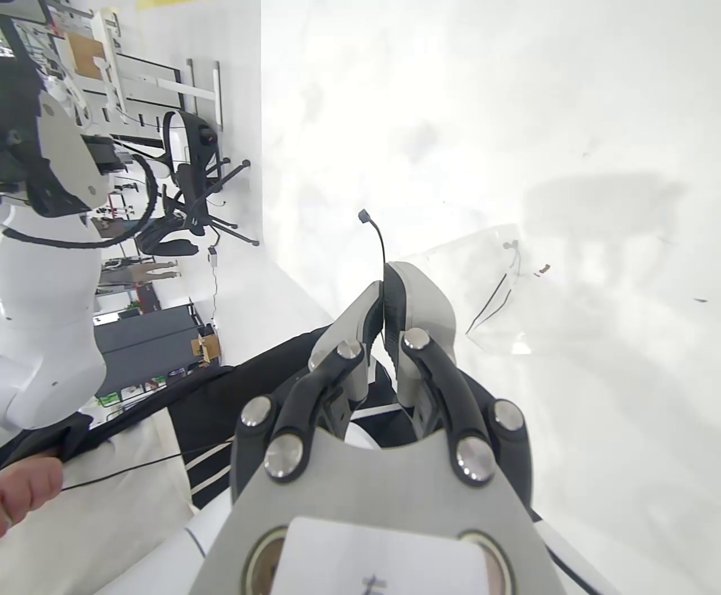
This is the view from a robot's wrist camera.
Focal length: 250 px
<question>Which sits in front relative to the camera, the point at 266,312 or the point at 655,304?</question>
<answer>Pretty sure it's the point at 655,304.</answer>
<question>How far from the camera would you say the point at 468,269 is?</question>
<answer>221 millimeters or so.</answer>
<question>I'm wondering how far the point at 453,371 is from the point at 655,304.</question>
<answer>They're about 155 millimeters apart.</answer>
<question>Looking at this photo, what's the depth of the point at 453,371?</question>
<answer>About 78 millimeters from the camera.</answer>
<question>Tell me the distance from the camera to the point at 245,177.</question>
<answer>The camera is 2114 millimeters from the point at 245,177.</answer>
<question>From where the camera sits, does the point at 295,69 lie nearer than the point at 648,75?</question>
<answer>No</answer>
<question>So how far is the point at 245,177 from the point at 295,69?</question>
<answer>They're about 2147 millimeters apart.</answer>
